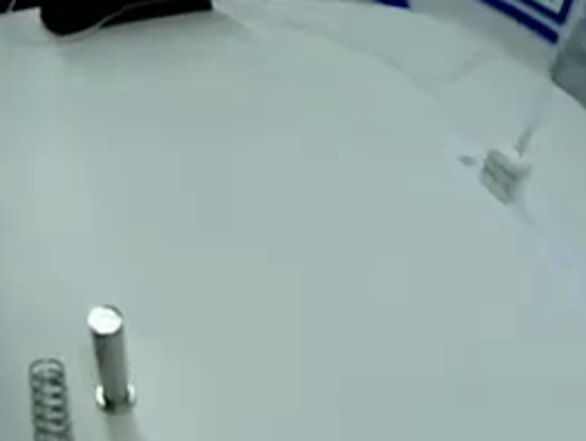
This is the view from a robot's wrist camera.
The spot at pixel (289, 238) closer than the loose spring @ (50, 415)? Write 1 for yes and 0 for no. 0
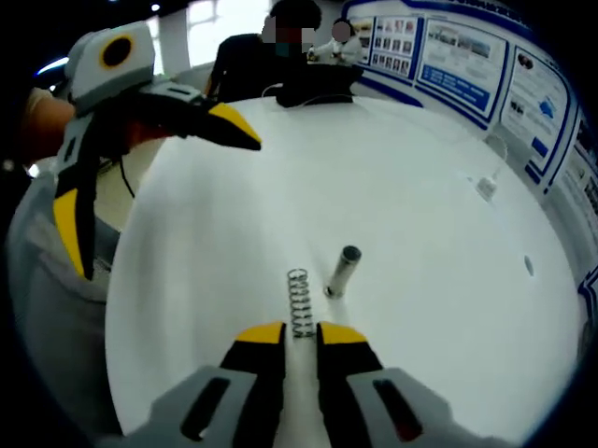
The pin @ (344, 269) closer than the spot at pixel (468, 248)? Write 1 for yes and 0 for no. 1
